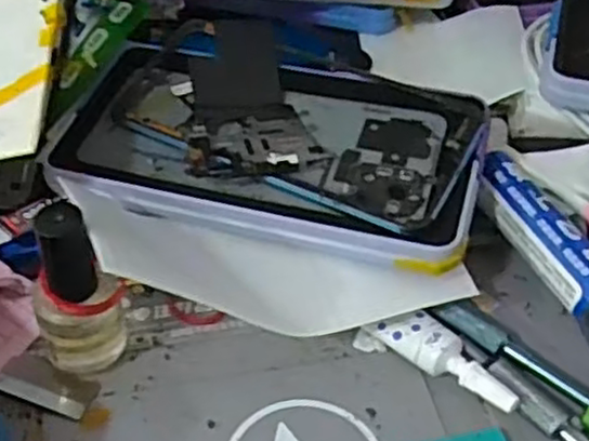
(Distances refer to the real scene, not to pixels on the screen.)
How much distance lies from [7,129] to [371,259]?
15.5 centimetres

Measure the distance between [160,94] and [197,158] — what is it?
6.1 centimetres

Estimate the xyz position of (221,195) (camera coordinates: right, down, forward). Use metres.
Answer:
(-0.032, -0.011, 0.343)

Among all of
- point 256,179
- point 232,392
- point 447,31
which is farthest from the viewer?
point 447,31

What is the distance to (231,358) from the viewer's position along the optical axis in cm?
32.0

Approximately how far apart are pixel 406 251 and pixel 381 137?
0.231 feet

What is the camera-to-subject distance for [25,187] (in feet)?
1.181

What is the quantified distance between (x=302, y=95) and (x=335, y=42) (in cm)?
8.5

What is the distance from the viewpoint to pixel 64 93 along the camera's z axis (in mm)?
388

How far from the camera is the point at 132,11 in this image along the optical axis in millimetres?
418

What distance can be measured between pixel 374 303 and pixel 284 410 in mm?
55

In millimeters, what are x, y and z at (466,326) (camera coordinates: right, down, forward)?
(72, 45, 329)

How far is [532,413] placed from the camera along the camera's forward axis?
0.301 meters

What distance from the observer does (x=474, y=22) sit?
456 mm

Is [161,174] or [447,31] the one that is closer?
[161,174]

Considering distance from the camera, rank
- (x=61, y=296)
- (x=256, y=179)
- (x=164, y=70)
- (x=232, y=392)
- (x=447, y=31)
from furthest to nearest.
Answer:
1. (x=447, y=31)
2. (x=164, y=70)
3. (x=256, y=179)
4. (x=232, y=392)
5. (x=61, y=296)

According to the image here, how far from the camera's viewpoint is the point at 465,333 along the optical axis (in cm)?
32.7

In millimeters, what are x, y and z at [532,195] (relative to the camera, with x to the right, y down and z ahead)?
(106, -11, 347)

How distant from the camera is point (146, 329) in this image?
0.328 metres

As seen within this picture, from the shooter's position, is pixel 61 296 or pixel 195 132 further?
pixel 195 132

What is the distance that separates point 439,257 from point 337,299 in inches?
1.70

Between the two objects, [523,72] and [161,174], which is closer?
[161,174]

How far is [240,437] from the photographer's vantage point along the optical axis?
0.297 meters
